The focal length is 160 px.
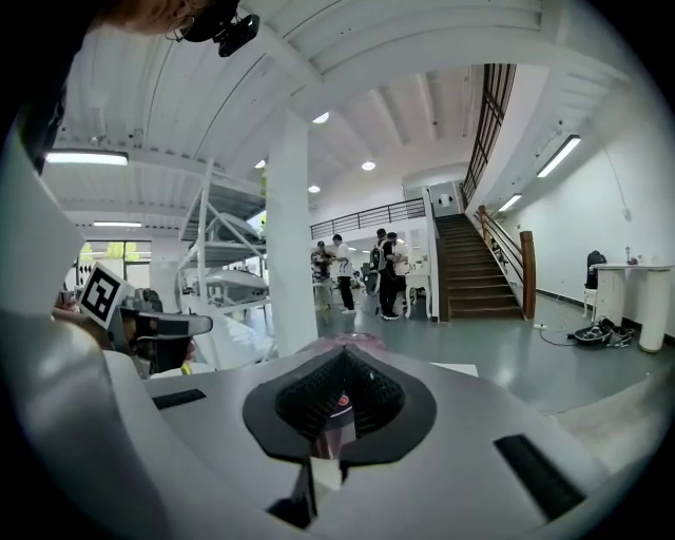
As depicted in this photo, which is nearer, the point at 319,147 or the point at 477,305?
the point at 477,305

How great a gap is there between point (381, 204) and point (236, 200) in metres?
6.847

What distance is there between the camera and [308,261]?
3.882ft

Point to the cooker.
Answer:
(341,343)

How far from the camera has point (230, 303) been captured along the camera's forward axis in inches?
35.31

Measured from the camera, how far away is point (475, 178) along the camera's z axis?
11.354 ft

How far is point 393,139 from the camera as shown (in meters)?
5.537

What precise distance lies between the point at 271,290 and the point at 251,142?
1814mm

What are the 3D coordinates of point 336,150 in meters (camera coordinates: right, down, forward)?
(-0.405, -5.270, 6.110)

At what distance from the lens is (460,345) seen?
1499 millimetres

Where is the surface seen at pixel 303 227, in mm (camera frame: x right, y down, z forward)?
(-323, -314, 1159)

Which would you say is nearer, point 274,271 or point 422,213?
point 274,271

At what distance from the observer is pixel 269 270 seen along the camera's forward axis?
107.1cm

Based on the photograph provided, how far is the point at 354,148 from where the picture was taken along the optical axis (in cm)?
606.0

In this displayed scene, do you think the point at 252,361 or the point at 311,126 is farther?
the point at 311,126

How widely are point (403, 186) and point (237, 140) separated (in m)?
6.762

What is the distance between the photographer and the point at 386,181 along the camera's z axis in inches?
266.46

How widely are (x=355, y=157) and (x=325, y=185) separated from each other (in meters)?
2.132
